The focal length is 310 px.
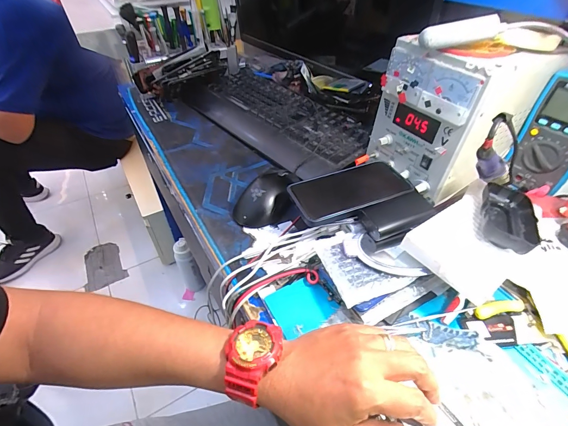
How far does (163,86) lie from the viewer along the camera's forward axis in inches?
28.02

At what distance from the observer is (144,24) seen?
2.257 ft

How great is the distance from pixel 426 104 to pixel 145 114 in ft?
1.933

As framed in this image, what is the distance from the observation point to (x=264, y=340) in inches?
11.09

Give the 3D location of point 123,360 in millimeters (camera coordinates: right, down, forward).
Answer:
(-145, 133, 278)

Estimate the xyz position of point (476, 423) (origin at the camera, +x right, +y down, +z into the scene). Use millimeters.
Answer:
(169, 184, 271)

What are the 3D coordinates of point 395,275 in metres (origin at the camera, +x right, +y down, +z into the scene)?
(0.122, 0.068, 0.337)

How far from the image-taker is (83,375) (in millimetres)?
285

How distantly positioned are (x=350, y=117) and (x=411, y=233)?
13.32 inches

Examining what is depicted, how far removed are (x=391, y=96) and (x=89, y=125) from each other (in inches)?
49.33

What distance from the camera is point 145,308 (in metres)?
0.320

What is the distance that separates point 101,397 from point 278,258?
0.831 m

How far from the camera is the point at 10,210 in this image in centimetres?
131.5

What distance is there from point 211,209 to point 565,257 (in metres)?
0.470

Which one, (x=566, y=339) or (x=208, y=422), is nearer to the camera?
(x=566, y=339)

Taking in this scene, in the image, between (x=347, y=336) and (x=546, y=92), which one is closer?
(x=347, y=336)

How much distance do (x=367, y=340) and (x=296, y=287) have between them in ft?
0.383

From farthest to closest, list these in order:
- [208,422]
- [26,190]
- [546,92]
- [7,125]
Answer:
[26,190]
[7,125]
[208,422]
[546,92]

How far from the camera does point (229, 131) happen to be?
0.634 meters

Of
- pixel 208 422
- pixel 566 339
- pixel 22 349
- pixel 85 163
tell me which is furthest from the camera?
pixel 85 163

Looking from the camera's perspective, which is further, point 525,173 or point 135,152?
point 135,152

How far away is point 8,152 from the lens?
1210 millimetres

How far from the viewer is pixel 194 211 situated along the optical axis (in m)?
0.476
